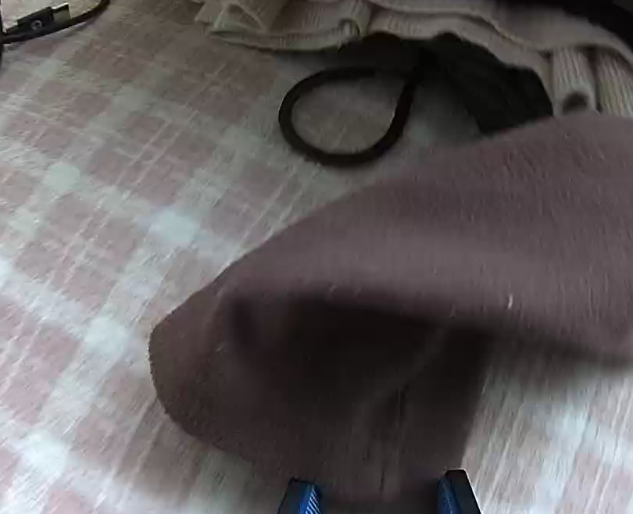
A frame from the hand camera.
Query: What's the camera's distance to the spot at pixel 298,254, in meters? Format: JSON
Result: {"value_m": 0.091}
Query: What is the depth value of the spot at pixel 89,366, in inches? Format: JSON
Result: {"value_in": 4.6}
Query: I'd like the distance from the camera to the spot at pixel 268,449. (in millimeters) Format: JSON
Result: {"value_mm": 104}
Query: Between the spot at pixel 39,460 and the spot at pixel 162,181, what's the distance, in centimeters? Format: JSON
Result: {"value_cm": 8.7}
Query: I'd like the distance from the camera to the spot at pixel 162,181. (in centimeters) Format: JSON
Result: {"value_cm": 14.2}
